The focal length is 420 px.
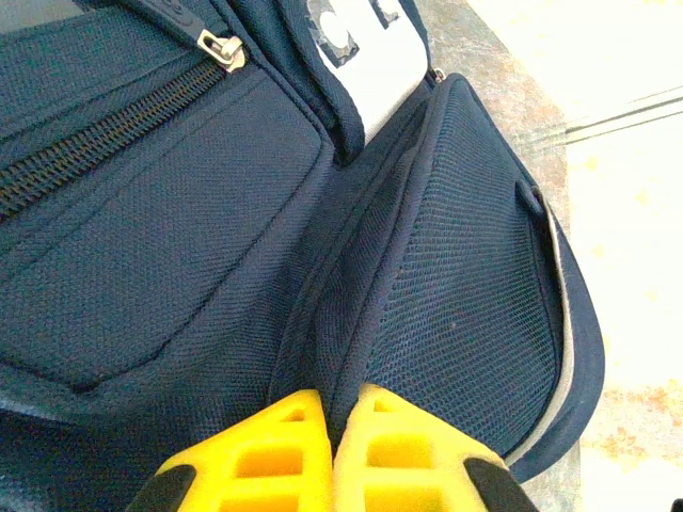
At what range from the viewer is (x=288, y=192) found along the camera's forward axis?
0.137 meters

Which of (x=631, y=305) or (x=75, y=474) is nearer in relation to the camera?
(x=75, y=474)

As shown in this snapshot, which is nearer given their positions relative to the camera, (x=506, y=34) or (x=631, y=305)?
(x=506, y=34)

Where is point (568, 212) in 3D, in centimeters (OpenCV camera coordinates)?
(34.6, -6.6, 62.1)

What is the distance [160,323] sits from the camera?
0.101 meters

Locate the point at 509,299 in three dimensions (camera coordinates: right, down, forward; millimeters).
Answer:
(62, 15, 149)

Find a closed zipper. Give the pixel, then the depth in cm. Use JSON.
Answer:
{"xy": [96, 139], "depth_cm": 10.2}

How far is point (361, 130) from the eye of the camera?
16.4 cm

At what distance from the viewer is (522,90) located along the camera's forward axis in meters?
0.541

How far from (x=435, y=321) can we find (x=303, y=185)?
62mm

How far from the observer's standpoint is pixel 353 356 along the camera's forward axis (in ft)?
0.300

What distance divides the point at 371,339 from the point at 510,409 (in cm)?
6.8

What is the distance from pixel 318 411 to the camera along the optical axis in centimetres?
8.1

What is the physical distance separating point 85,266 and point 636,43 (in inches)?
25.38

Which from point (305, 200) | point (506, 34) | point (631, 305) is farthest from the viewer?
point (631, 305)

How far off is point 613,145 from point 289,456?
2.480ft

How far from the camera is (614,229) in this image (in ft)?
2.060

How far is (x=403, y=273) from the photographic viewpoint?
109mm
